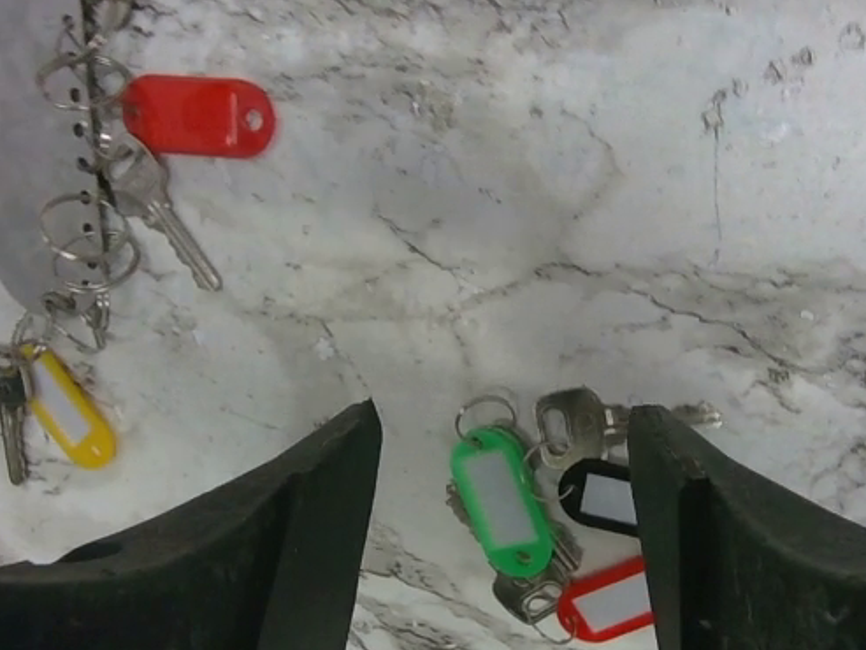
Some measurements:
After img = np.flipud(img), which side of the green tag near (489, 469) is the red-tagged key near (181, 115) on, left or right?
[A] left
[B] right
A
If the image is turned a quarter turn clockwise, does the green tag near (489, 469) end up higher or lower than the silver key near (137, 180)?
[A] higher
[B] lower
B
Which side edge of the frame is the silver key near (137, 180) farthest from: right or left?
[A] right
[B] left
A
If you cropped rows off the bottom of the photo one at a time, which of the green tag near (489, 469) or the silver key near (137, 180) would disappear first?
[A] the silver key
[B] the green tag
B
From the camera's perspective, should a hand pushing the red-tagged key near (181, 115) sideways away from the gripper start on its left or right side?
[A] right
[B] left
A
